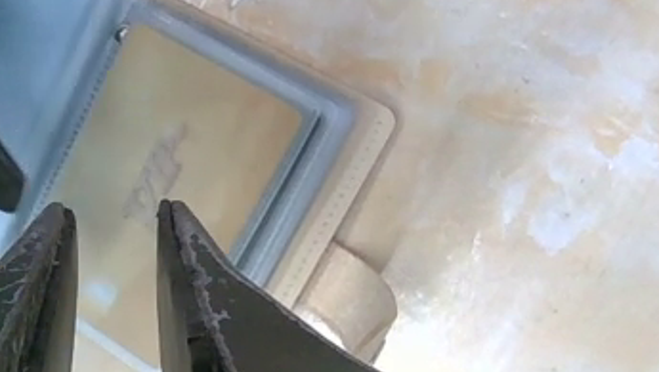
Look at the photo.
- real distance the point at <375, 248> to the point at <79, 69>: 3.9 inches
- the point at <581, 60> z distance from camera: 9.0 inches
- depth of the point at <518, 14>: 9.0 inches
